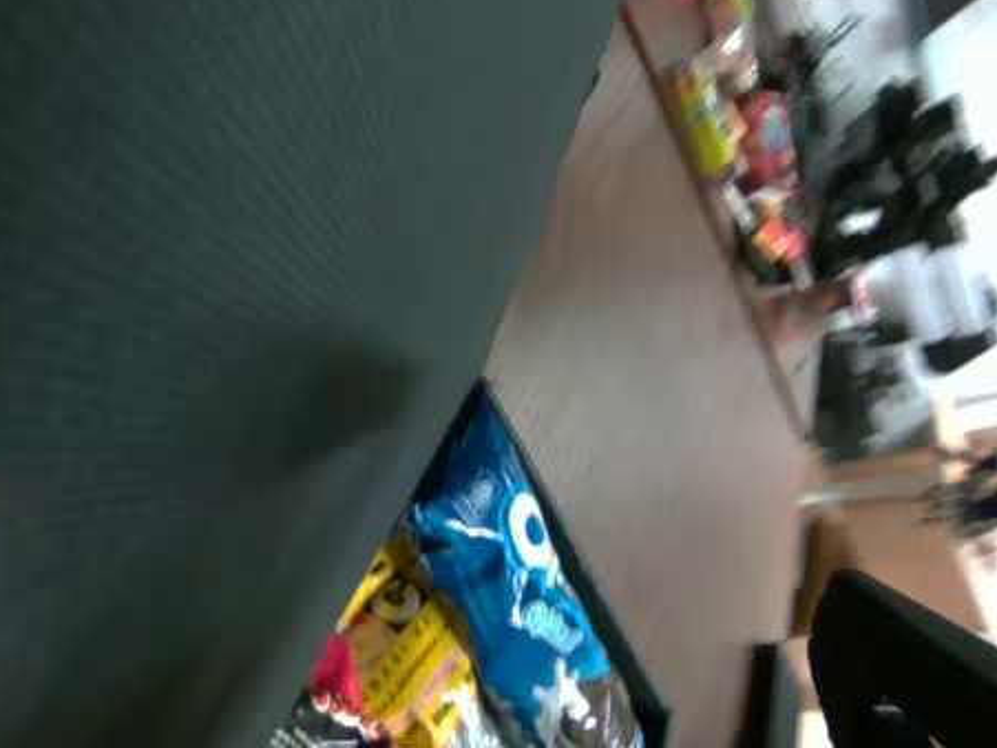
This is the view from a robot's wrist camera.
fingertips to the Oreo packet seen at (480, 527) along approach axis: 4.1 inches
end effector lateral offset to the Oreo packet: Right by 0.1 inches
